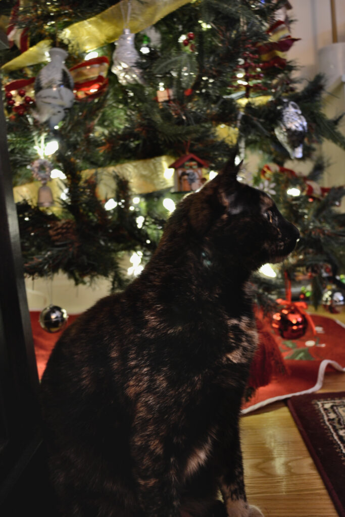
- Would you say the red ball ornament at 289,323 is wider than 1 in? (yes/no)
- Yes
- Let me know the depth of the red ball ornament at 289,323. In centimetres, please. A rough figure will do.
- Around 114 cm
